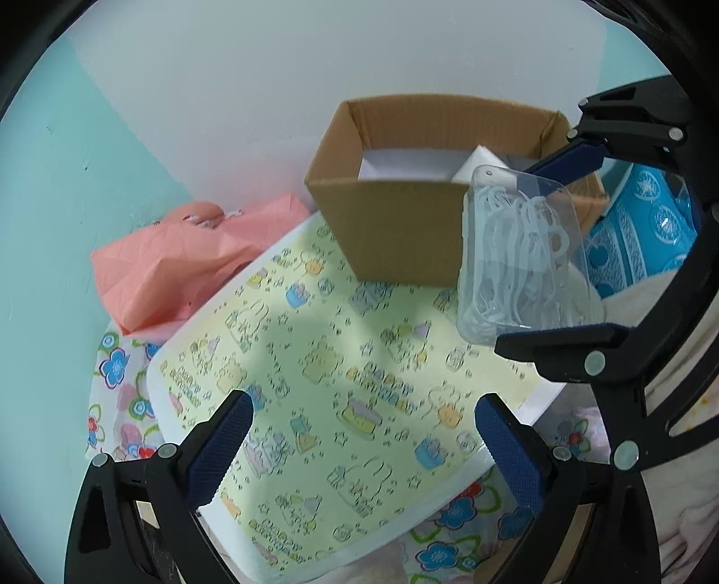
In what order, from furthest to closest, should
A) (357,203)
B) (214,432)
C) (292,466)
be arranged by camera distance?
(292,466) > (357,203) > (214,432)

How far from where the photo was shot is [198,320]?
13.97 inches

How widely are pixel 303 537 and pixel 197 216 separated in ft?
1.450

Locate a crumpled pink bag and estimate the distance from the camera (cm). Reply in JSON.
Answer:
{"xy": [180, 265], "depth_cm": 30.6}

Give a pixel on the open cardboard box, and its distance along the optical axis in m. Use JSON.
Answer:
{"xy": [396, 234], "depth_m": 0.220}

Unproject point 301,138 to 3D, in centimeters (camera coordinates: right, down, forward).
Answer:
(-9.3, -26.4, 36.6)

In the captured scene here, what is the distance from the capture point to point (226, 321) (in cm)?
34.3

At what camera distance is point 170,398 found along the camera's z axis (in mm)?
313

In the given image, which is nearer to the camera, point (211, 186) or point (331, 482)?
point (331, 482)

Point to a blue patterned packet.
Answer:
(647, 234)

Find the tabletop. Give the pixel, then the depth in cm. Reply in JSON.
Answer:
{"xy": [189, 404], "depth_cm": 30.4}

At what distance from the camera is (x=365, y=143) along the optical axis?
10.72 inches

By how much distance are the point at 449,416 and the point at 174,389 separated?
0.359 meters

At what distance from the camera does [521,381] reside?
0.246 m

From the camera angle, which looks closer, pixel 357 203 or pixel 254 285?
pixel 357 203

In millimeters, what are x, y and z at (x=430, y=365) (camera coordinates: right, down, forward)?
(71, 59, 273)

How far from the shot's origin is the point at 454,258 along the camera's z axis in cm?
23.6

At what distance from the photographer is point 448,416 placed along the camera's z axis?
0.817 feet

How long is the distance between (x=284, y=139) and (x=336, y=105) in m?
0.105

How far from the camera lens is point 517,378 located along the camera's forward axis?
250 millimetres

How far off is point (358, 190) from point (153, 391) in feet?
1.322
